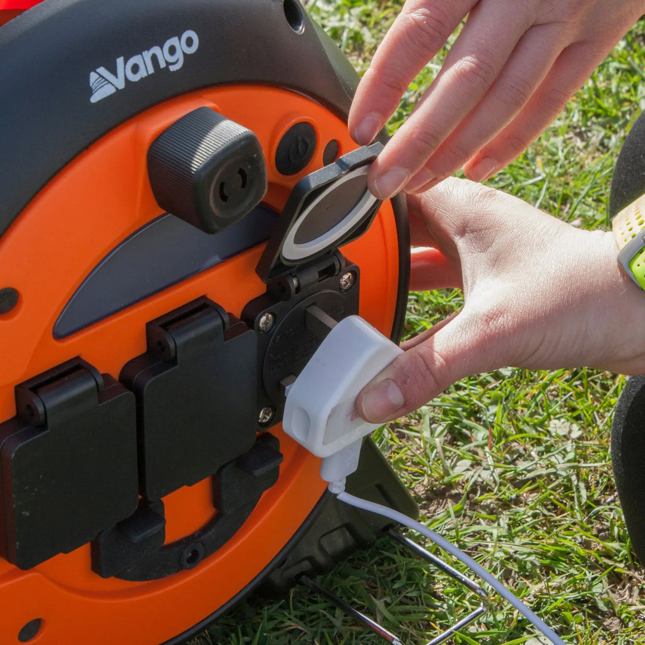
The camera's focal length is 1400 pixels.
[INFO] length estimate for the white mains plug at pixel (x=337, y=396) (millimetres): 67
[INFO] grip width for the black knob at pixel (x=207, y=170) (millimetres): 39
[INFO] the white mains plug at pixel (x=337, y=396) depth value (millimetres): 564
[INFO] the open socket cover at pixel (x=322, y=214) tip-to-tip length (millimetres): 71
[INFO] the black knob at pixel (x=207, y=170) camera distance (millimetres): 485
